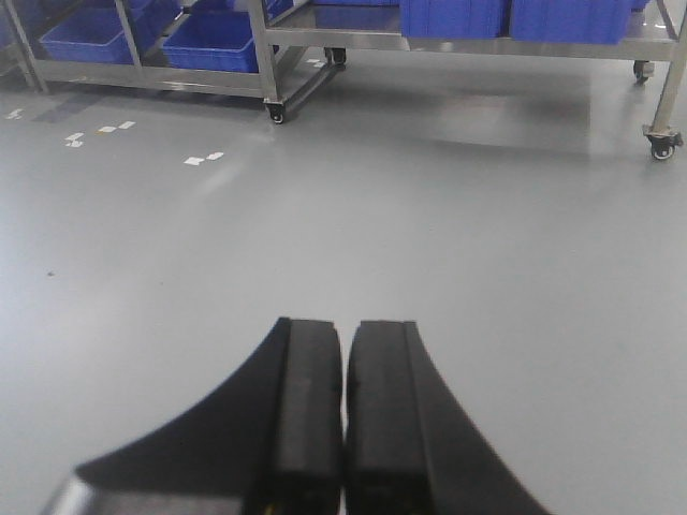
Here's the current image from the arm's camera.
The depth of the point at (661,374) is 112 centimeters.
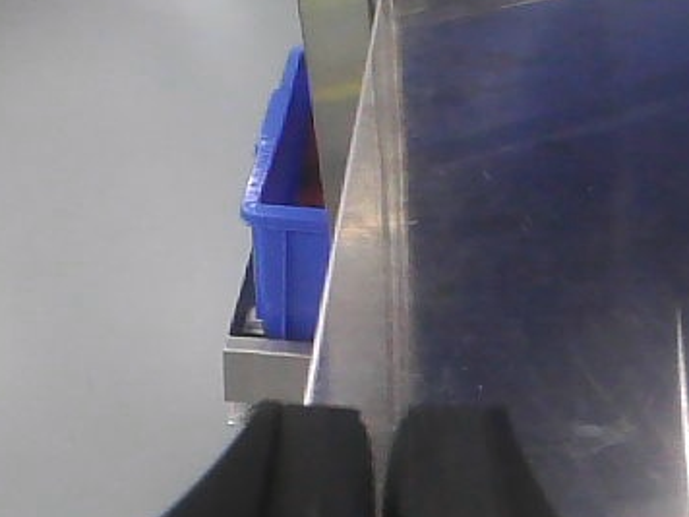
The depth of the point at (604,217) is 33 centimeters.
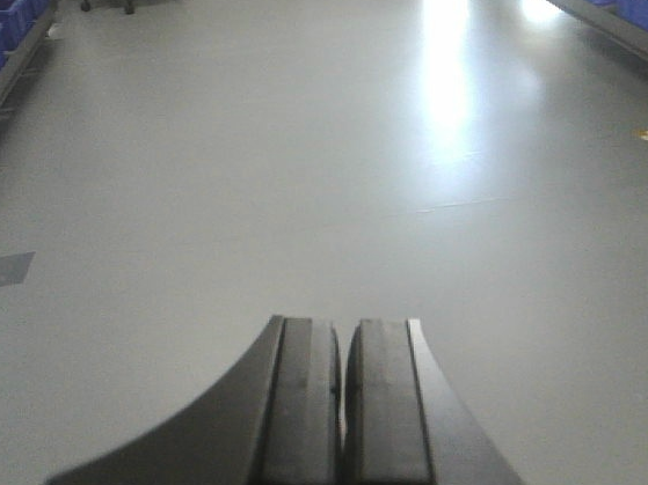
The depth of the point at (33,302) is 153 centimeters.
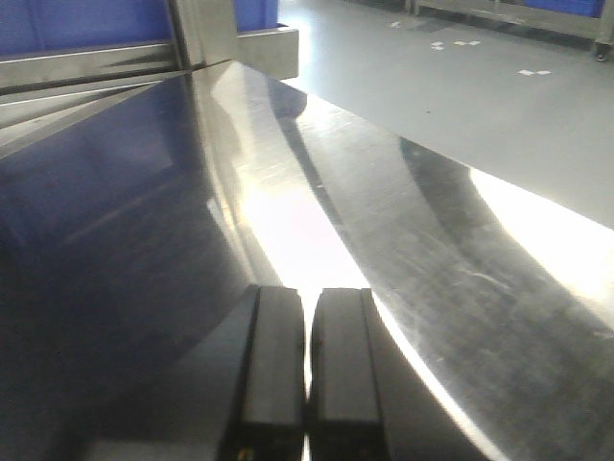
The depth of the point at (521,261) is 27 centimeters.
